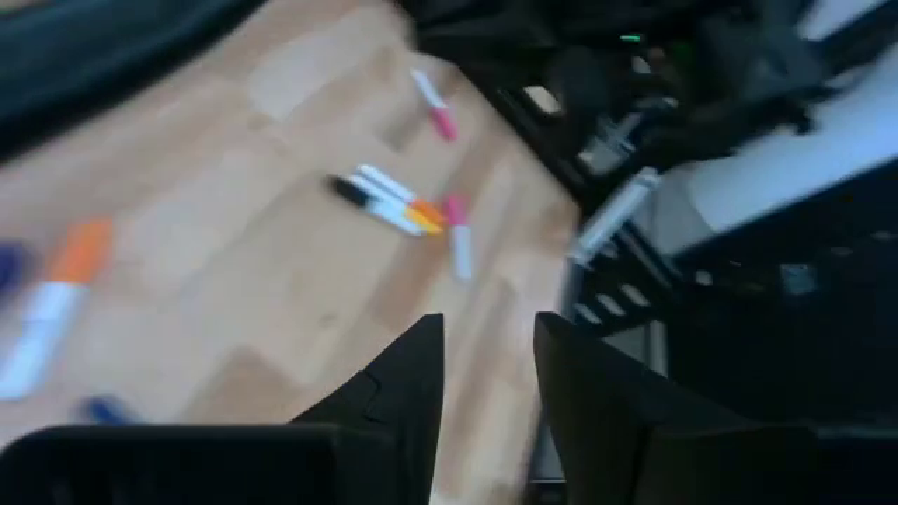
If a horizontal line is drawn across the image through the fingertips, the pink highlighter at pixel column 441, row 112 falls above it.
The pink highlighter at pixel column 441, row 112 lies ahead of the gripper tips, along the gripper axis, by 41.6 cm.
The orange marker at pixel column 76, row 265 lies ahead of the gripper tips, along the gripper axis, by 10.0 cm.
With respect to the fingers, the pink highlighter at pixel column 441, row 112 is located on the left.
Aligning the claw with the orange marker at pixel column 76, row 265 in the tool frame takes 18.7 cm left and 2.1 cm down.
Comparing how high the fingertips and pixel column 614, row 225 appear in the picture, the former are lower.
